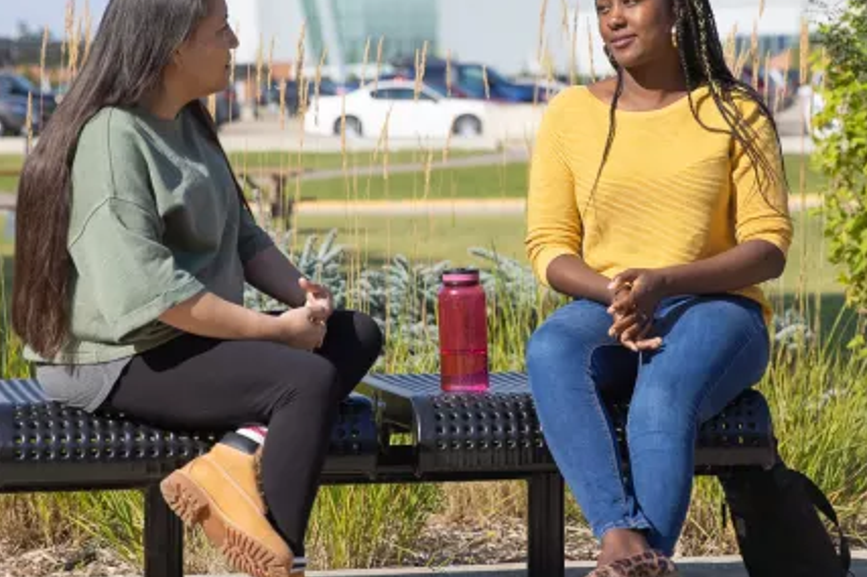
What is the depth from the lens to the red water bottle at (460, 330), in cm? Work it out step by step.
Opposite edges: (460, 268), (464, 392)
True size across the line of sight ≈ 28.2 cm
Apparent size = sqrt((464 - 460)^2 + (392 - 268)^2) = 124 px
Focal length ≈ 2010 px
Distance from the camera = focal length * true size / apparent size = 2010 * 28.2 / 124 = 457.1 cm
